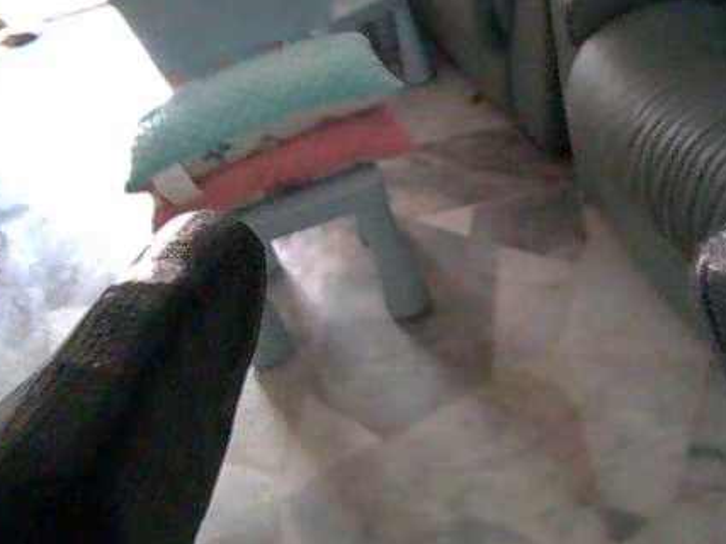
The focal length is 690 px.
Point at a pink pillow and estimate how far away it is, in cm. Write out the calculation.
Location: (337, 145)
Endpoints: (154, 208), (399, 126)
Span in the image = √((399 - 154)² + (208 - 126)²) = 258 px
Real span ≈ 39.4 cm
Depth = focal length · real span / span in the image = 690 · 39.4 / 258 = 105.4 cm
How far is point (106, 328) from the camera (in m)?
0.069
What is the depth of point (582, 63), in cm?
103.2
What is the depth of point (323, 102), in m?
1.060
